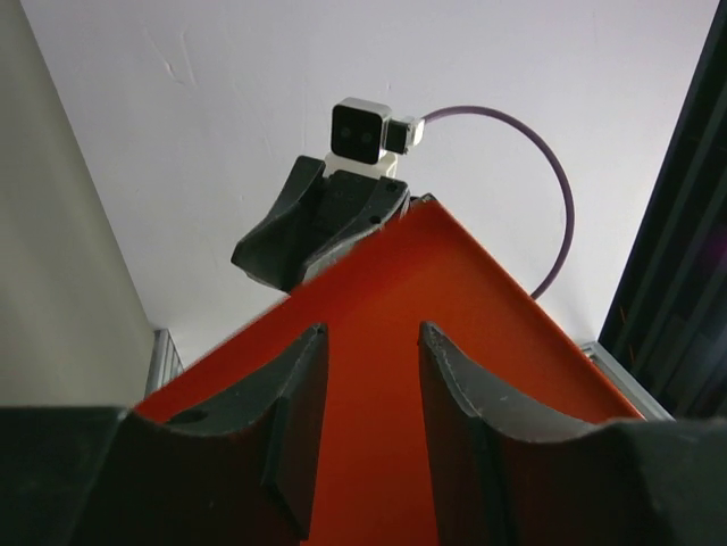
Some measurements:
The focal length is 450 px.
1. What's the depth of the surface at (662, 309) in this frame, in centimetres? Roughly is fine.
The camera is 235 cm from the surface at (662, 309).
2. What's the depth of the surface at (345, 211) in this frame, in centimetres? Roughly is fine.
Around 33 cm.
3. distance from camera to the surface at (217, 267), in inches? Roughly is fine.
The camera is 27 in from the surface at (217, 267).
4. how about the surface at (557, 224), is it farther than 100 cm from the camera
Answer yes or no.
No.
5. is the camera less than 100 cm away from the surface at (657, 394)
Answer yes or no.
No.
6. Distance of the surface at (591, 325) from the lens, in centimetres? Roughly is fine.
I'd say 102 cm.
